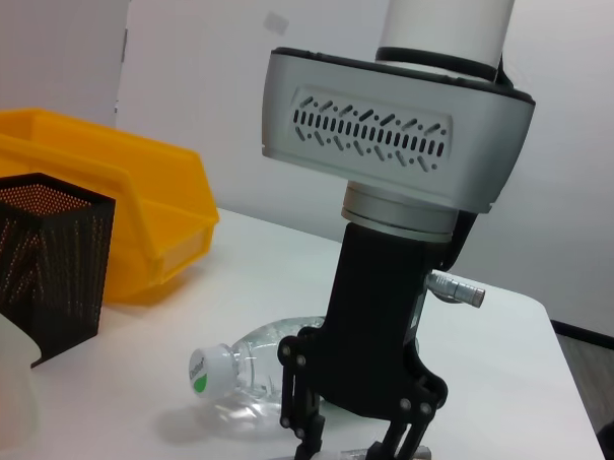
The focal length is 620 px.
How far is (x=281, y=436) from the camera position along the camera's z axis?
0.40 m

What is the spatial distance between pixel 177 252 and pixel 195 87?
38.5 cm

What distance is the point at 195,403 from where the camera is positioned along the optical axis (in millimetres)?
415

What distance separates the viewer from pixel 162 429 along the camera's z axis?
383 millimetres

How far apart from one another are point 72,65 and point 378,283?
614 mm

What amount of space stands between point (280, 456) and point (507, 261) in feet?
7.65

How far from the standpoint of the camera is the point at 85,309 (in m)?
0.45

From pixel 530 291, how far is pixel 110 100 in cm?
215.1

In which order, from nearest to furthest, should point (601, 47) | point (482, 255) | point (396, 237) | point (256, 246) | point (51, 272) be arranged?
point (396, 237) → point (51, 272) → point (256, 246) → point (601, 47) → point (482, 255)

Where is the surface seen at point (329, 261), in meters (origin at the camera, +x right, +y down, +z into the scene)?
(0.027, 0.039, 0.757)

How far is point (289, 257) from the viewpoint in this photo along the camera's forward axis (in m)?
0.74

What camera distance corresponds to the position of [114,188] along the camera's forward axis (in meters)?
0.48

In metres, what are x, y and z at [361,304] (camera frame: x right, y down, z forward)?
(0.024, 0.033, 0.274)

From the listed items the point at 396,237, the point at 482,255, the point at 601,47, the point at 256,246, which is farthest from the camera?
the point at 482,255

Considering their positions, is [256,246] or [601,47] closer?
[256,246]

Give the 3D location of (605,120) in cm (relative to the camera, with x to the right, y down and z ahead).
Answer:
(111.9, -41.2, 236.5)

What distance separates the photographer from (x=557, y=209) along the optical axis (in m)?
2.48

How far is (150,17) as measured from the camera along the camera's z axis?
83.5cm

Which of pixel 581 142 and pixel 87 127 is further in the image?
pixel 581 142

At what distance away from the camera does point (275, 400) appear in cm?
42.1

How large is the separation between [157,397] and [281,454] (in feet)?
0.30

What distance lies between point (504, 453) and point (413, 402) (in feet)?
0.68
